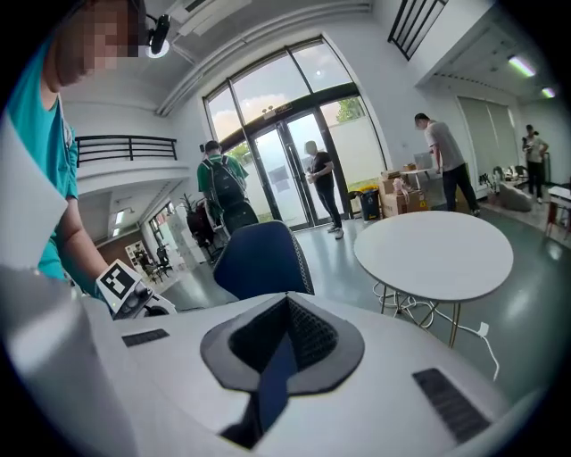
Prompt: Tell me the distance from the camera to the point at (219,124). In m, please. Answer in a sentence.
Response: I'd say 2.75 m.

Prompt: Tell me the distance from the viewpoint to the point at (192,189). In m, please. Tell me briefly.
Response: 3.15 m, roughly.

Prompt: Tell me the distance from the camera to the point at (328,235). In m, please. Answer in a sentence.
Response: It's roughly 2.30 m from the lens.

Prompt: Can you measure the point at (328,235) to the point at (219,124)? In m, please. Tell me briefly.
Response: About 3.76 m, straight-line.

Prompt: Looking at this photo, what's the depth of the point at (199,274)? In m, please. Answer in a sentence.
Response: It's about 2.50 m away.

